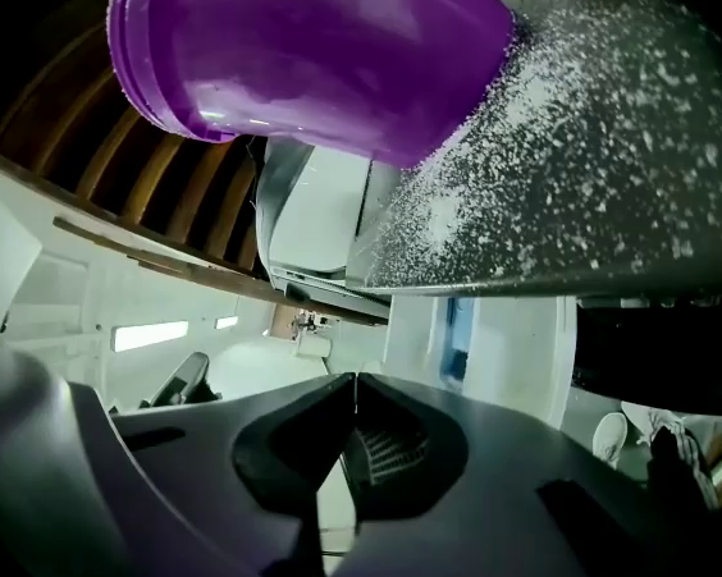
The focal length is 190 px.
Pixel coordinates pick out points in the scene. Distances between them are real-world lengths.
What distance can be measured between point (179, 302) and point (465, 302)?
314.2 cm

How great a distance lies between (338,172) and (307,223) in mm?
131

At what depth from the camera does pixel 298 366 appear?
11.634 feet

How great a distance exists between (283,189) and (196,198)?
95.3 cm

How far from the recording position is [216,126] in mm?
83

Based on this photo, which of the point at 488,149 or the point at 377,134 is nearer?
the point at 488,149

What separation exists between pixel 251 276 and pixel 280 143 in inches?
47.43

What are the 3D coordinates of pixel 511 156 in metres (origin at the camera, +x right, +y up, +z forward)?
(0.046, 0.040, 0.043)

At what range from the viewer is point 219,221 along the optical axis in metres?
1.06

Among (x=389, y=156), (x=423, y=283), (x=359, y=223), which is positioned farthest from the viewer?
(x=359, y=223)

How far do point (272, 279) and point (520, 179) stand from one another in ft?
2.42

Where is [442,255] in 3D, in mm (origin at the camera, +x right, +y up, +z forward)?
(31, 13, 71)

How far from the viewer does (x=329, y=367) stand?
12.494 feet

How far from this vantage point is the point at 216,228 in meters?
1.05

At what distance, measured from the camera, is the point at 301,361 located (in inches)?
153.75

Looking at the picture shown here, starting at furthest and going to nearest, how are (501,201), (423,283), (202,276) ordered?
(202,276) → (423,283) → (501,201)

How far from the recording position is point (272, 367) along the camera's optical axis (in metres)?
3.13

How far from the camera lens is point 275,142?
366 millimetres

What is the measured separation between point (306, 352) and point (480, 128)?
4455 millimetres

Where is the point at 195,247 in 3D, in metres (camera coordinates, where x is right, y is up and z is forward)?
(-1.003, 0.240, 0.939)

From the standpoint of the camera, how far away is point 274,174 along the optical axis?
36.4 cm

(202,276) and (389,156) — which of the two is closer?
(389,156)
